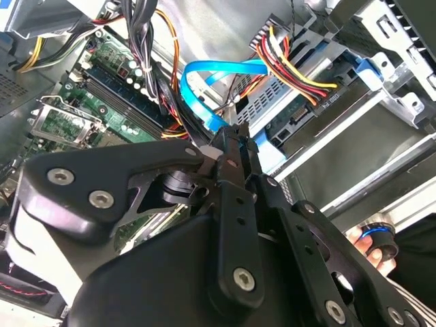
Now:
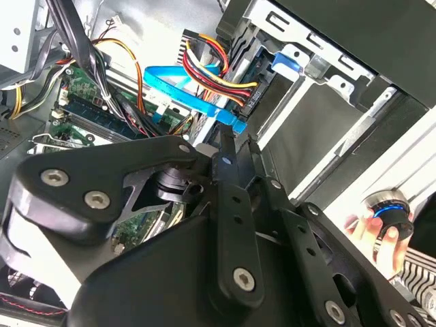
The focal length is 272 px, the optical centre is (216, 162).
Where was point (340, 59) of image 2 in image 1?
[429, 77]
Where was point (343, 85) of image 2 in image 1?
[414, 104]
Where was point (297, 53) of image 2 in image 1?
[385, 63]
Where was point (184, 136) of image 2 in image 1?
hidden
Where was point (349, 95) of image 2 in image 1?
[416, 114]
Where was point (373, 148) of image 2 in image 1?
[427, 170]
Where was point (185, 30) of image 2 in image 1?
[272, 15]
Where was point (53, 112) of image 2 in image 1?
[71, 74]
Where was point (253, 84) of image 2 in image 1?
[332, 86]
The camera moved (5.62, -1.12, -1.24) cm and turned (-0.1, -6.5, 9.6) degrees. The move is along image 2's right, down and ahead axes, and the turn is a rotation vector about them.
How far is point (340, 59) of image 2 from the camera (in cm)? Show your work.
Match in image 1: (429, 77)
Lens distortion: small
Corrected for the turn = (429, 77) rotated by (0.1, 6.5, -9.6) degrees = (464, 27)
Parallax in x = 464 - 340 = 124 px
Pixels from centre = 464 - 216 = 248 px
Depth = (focal length × move right - pixels from centre × move ahead) / parallax = (272 × 5.62 - 248 × (-1.24)) / 124 = (1528.64 - (-307.52)) / 124 = 1836.16 / 124 = 14.8 cm
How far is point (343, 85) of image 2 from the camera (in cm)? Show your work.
Match in image 1: (414, 104)
Lens distortion: small
Corrected for the turn = (414, 104) rotated by (0.1, 6.5, -9.6) degrees = (451, 60)
Parallax in x = 451 - 343 = 108 px
Pixels from centre = 451 - 216 = 235 px
Depth = (focal length × move right - pixels from centre × move ahead) / parallax = (272 × 5.62 - 235 × (-1.24)) / 108 = (1528.64 - (-291.4)) / 108 = 1820.04 / 108 = 16.9 cm
